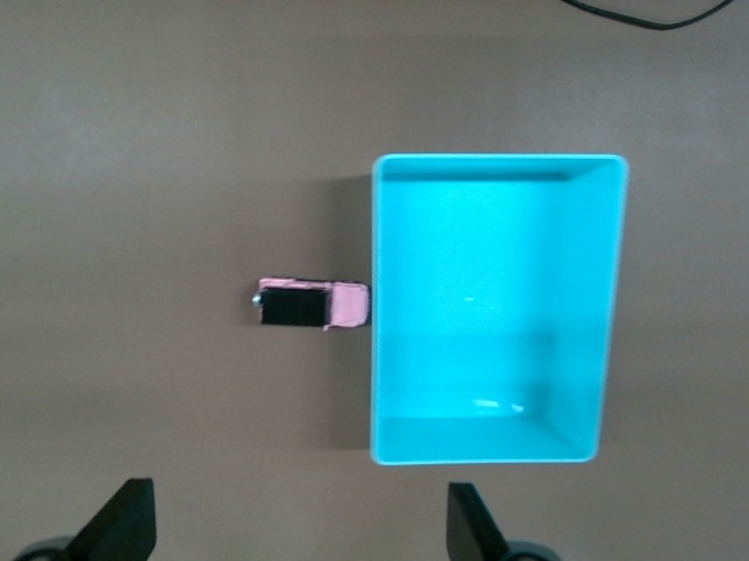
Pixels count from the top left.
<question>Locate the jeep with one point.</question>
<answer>(310,306)</answer>
